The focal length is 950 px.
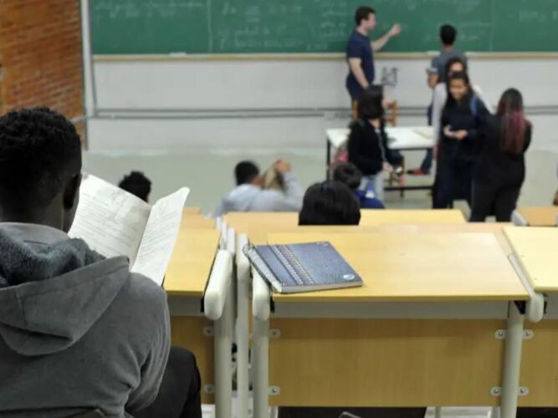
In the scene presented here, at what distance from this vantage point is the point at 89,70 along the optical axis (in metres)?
8.72

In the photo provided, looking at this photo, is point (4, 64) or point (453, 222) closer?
point (453, 222)

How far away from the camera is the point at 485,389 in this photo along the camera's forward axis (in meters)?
2.71

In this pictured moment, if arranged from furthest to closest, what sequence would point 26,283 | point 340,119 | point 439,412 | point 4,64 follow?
1. point 340,119
2. point 4,64
3. point 439,412
4. point 26,283

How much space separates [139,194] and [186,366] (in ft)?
9.08

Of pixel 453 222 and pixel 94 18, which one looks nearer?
pixel 453 222

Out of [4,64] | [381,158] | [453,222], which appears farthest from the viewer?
[4,64]

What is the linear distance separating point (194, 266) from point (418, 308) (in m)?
0.62

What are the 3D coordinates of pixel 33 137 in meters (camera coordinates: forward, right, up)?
(1.72, -0.45, 0.13)

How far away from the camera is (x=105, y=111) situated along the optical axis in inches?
348

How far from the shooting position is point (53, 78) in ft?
27.1

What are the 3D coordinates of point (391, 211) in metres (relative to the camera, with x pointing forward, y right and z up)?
(4.95, 0.58, -0.02)

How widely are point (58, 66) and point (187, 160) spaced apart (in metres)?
1.41

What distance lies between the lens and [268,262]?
258cm

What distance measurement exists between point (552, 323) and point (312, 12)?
6.41m

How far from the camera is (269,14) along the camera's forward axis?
8.72 metres

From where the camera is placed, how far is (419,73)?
29.0 feet

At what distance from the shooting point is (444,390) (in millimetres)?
2730

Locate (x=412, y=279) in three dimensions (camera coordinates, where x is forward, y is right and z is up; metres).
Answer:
(2.54, 0.36, -0.19)

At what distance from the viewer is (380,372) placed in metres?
2.72

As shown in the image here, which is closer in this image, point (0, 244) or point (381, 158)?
point (0, 244)

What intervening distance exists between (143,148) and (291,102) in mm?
1469

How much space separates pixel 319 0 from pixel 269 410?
6.21 meters
